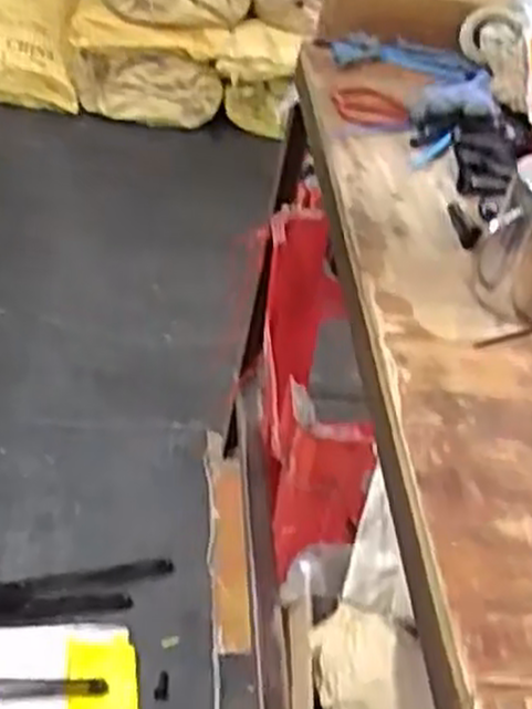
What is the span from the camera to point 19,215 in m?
1.94

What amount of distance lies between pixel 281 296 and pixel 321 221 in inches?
5.37

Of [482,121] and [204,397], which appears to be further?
[204,397]

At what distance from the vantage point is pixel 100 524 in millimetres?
1388

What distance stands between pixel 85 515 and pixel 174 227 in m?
0.80

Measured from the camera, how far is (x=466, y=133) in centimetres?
96.1

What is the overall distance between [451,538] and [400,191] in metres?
0.44

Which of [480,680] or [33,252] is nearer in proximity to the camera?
[480,680]

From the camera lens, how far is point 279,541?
117.7cm

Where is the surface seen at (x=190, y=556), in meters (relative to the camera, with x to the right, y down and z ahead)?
(-0.112, 0.303, 1.348)

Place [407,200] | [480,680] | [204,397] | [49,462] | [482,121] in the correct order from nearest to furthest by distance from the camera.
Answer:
[480,680] < [407,200] < [482,121] < [49,462] < [204,397]

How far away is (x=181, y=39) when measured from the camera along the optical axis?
220.3 centimetres

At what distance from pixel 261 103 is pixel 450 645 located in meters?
1.98

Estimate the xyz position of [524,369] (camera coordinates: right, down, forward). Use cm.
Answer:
(19.8, 1.1, 67.6)

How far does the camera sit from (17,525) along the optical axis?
137.2 cm

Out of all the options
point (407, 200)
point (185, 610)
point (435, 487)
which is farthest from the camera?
point (185, 610)

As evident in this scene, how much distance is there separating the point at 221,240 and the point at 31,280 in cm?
40.6

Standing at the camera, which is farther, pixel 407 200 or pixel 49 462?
pixel 49 462

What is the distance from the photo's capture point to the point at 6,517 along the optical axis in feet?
4.52

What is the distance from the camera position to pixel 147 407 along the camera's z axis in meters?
1.59

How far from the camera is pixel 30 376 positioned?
1.64m

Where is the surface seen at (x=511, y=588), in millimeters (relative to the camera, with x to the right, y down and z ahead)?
(145, 138, 525)

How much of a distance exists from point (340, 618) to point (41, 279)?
1.06 meters
